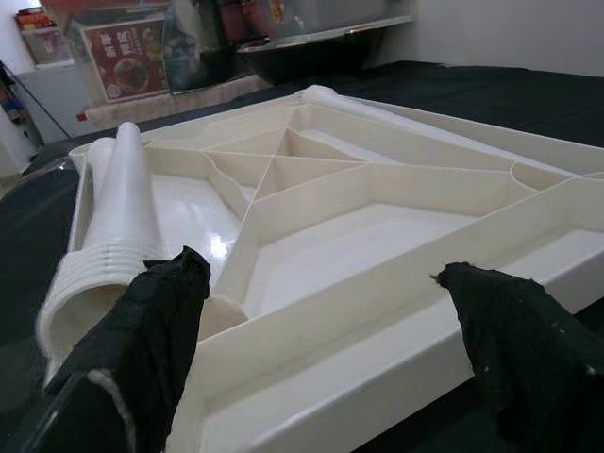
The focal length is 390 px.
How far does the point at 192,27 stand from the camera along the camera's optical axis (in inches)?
42.00

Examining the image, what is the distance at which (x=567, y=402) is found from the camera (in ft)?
0.202

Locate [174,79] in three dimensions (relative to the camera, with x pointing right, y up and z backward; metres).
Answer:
(-0.377, 0.420, -1.089)

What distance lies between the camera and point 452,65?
0.822 metres

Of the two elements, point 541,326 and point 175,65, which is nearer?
point 541,326

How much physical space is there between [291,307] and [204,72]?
1.115 meters

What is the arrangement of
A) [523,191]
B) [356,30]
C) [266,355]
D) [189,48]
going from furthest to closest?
[189,48]
[356,30]
[523,191]
[266,355]

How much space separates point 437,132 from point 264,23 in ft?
2.855

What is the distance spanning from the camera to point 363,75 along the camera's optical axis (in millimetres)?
834

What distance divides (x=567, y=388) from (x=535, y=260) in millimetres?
131

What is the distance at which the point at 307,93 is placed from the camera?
522 mm

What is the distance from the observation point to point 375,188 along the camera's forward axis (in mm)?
271

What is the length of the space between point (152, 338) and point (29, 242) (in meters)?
0.384

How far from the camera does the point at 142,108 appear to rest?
3.552 ft

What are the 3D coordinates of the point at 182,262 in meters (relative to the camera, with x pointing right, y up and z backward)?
(-0.030, -0.009, -0.092)

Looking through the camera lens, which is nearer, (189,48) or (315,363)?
(315,363)

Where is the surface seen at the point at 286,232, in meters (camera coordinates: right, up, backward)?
(-0.014, -0.004, -0.267)

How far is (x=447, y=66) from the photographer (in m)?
0.816

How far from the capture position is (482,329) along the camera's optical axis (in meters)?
0.085

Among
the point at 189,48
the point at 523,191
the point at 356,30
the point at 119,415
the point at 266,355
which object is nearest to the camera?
the point at 119,415

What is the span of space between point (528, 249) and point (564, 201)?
0.033 m

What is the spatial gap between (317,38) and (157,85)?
0.529 meters

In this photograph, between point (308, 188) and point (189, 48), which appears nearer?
point (308, 188)
